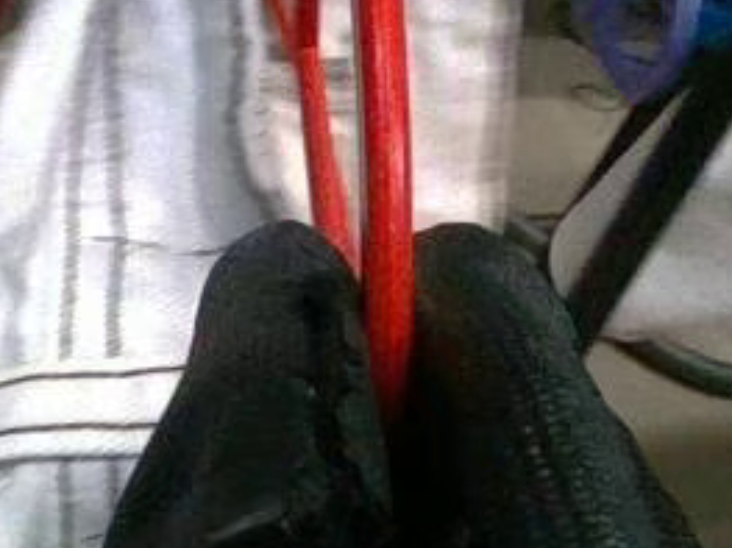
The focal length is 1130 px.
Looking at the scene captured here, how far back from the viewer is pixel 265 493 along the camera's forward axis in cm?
6.2

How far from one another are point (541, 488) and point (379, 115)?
0.118 feet

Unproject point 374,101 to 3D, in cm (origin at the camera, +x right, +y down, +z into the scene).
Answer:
(0.1, -1.4, 9.1)

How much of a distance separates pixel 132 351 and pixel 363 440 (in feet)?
0.211

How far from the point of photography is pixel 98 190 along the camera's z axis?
0.135m

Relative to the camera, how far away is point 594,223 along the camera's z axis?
1.632 feet

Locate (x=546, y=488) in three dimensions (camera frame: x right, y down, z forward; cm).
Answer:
(1.0, 1.2, 6.5)

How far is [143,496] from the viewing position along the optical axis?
68 millimetres

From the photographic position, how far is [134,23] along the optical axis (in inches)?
5.48

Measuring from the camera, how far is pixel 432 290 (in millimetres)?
83

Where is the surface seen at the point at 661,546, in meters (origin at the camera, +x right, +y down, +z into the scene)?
(0.016, 0.015, 0.063)

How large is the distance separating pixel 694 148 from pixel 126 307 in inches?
14.19

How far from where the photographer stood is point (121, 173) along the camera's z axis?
0.135 meters

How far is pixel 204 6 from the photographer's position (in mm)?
137

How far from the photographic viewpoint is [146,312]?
0.420 feet

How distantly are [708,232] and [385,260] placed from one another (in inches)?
17.06
